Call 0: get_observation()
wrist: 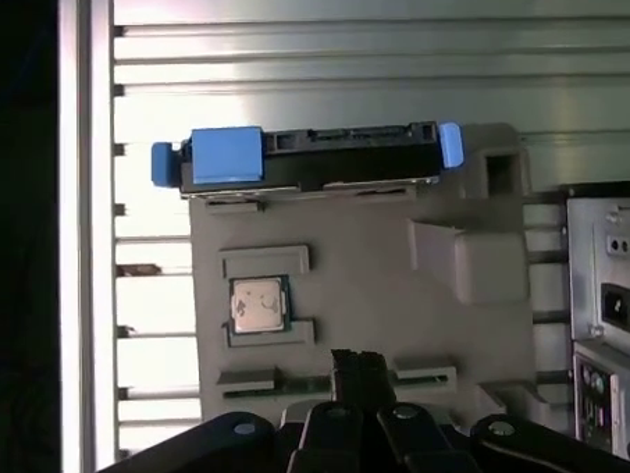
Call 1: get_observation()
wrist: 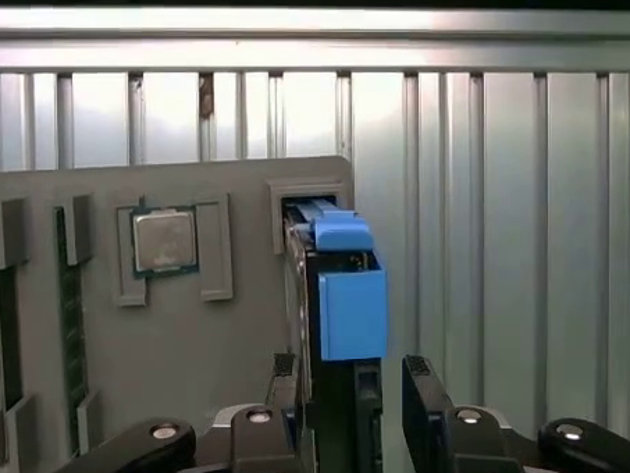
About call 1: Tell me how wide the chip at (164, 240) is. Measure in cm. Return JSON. {"result_cm": 3}
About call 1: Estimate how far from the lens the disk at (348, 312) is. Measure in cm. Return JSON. {"result_cm": 16}
